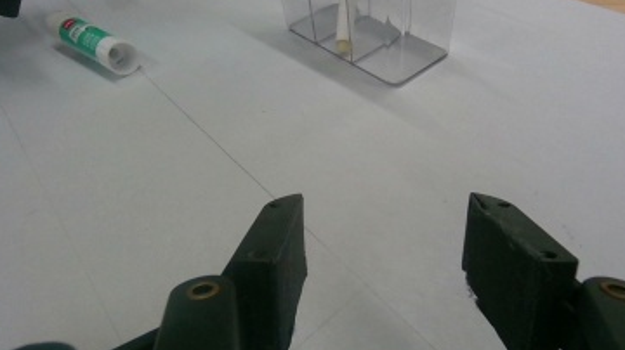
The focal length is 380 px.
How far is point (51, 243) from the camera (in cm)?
19.3
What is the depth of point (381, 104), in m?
0.24
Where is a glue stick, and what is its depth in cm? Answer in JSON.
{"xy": [105, 49], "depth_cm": 26.9}
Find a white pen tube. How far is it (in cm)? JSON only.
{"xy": [342, 42], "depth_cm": 26.6}
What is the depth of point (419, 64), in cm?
25.4
